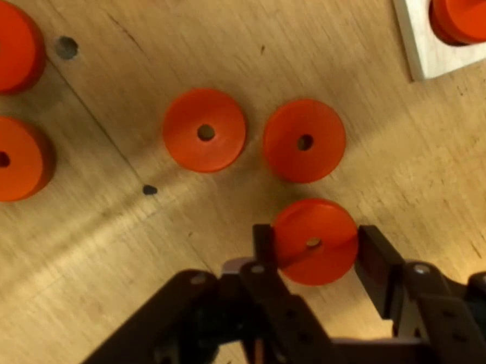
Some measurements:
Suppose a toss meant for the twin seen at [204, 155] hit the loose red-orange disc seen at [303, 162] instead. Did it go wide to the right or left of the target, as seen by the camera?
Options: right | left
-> right
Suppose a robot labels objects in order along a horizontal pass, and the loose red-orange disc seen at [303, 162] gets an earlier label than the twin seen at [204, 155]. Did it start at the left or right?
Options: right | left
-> right
